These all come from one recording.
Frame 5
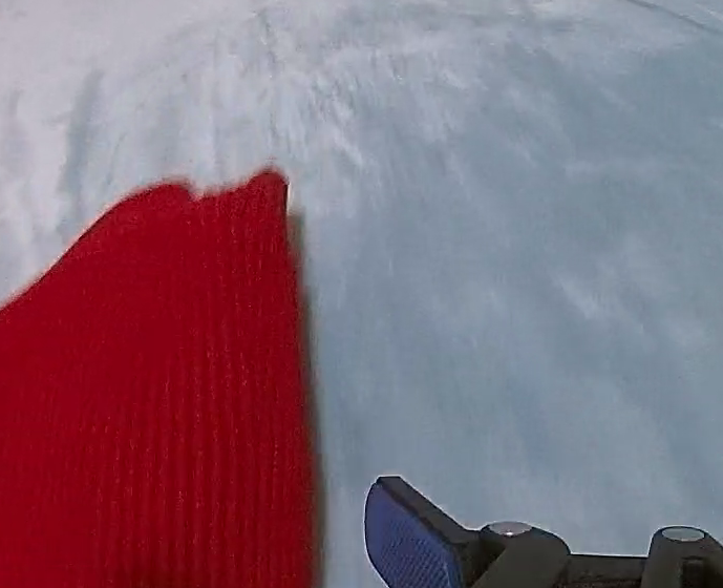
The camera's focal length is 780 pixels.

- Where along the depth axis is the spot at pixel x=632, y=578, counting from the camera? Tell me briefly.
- Somewhere near 0.089 meters.
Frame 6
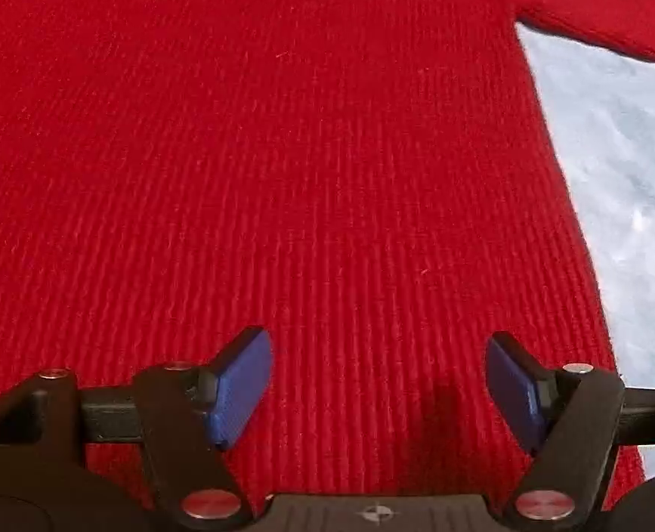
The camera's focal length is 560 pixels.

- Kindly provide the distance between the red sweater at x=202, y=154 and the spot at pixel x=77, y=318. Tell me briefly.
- Around 0.096 meters, point to point.
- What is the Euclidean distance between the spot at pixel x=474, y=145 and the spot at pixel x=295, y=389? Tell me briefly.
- Looks like 0.157 meters.
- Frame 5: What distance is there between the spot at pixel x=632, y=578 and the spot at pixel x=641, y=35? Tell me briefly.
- My estimate is 0.372 meters.
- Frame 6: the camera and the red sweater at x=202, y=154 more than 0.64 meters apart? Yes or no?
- no
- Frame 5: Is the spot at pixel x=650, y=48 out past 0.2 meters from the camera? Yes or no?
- yes
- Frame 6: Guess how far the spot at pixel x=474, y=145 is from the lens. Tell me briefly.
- 0.281 meters, roughly.
